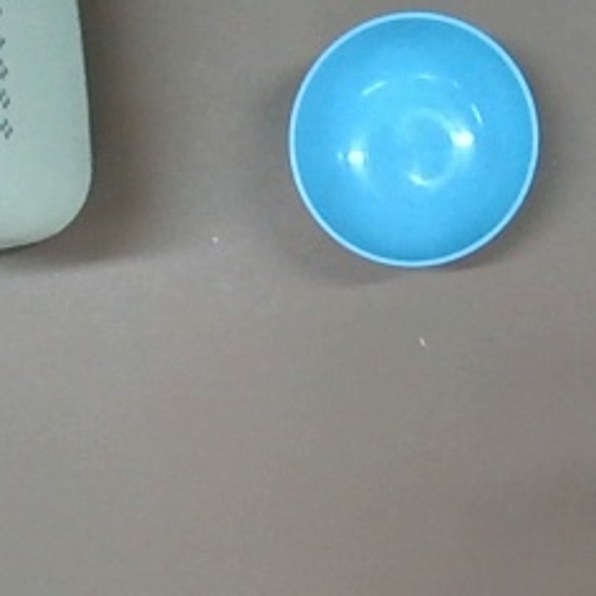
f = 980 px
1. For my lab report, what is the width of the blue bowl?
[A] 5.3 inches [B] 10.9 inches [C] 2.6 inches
A
